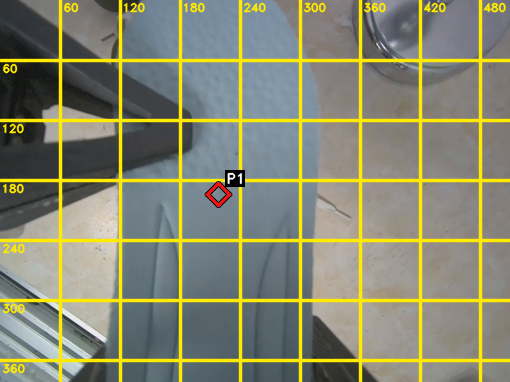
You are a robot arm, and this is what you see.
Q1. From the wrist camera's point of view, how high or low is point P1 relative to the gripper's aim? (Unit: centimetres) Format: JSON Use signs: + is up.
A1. {"up_cm": 5.2}

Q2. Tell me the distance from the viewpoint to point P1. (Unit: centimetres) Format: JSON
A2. {"answer_cm": 7.7}

